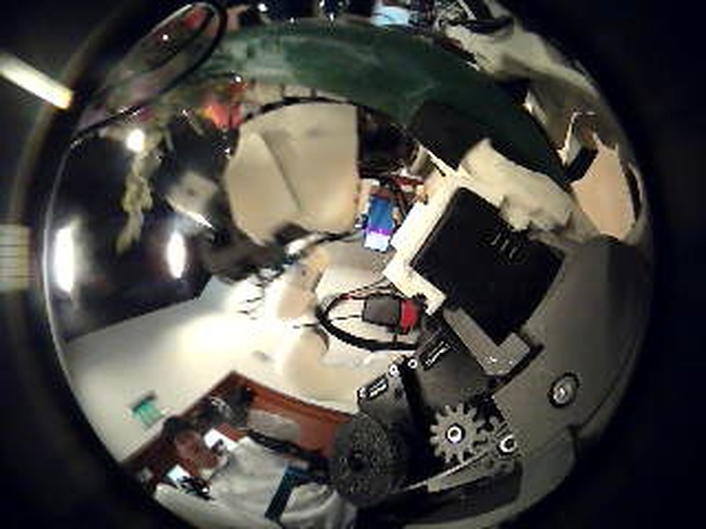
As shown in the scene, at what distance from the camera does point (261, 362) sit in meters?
1.272

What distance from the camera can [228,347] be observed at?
1.320 metres

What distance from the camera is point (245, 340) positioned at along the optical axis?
1.427m

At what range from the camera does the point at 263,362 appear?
4.191 feet

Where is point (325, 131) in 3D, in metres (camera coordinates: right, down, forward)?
(-0.013, -0.078, 0.084)

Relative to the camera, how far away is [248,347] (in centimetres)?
137.4

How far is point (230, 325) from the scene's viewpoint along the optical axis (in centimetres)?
153.2

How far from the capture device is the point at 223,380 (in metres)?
0.976

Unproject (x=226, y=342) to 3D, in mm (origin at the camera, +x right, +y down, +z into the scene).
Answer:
(-1243, 846, 1351)

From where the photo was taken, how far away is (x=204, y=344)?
1258 millimetres

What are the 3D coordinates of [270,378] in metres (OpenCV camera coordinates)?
(-0.671, 1.024, 1.171)

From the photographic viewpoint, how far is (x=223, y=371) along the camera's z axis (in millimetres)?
1104
